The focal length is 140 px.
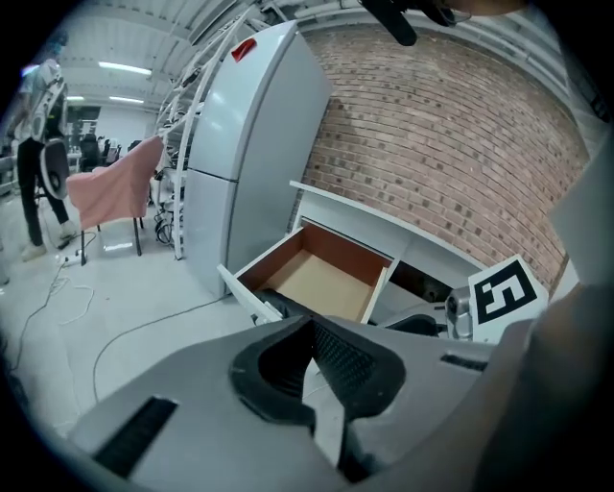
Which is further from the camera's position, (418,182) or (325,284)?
(418,182)

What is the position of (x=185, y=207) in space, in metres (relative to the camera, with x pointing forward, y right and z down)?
(0.757, -0.797, -0.251)

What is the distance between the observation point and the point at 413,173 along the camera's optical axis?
26.55 inches

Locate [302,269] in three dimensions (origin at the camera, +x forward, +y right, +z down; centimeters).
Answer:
(47.0, -2.0, 7.8)

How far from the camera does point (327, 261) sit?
498mm

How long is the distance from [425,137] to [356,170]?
0.47 meters

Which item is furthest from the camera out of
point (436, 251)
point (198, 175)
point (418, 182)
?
point (418, 182)

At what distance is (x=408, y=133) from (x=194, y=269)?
163.2 cm

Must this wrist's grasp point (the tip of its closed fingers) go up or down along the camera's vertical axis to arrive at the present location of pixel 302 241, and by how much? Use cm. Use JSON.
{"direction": "up", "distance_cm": 6.8}

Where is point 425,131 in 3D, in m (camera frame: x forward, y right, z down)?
(0.576, 0.684, -0.673)

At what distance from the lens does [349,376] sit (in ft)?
0.20

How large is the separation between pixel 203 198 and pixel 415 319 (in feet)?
2.88

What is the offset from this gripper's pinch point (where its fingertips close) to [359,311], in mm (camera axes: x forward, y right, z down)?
(263, 133, 132)

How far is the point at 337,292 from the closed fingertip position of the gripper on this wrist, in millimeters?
331

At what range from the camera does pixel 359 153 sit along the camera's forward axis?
2.613 ft

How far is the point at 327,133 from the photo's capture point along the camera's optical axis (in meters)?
0.85

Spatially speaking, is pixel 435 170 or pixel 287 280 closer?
pixel 287 280

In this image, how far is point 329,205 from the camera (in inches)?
15.68

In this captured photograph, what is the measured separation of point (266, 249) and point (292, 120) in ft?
2.57

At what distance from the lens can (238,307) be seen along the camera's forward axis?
2.450 ft

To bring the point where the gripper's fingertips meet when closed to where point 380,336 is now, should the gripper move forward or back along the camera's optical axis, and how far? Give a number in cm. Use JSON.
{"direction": "back", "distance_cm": 4.5}

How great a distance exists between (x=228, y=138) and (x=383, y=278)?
2.438ft

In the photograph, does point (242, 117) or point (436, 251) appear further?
point (242, 117)

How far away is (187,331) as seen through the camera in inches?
20.63

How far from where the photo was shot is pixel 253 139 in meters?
0.51

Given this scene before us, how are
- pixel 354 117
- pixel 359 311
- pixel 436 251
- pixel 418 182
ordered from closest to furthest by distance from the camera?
pixel 436 251, pixel 359 311, pixel 418 182, pixel 354 117

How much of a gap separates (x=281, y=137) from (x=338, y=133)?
45.1cm
